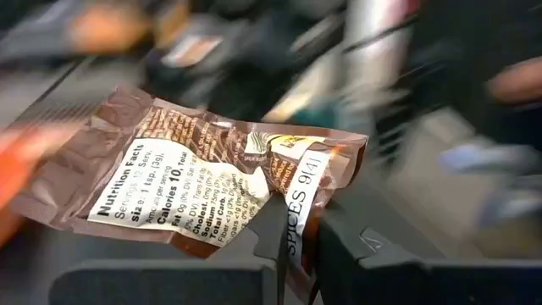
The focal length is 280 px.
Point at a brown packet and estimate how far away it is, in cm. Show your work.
Location: (166, 173)
Edge pixels: (174, 244), (201, 110)
Size in the image = √((201 − 174)² + (244 − 110)²) = 137 px
True size ≈ 6.4 cm
Distance from the camera = focal length × true size / size in the image = 280 × 6.4 / 137 = 13.1 cm
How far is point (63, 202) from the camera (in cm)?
13.3
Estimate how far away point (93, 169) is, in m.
0.137
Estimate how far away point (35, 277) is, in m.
0.334
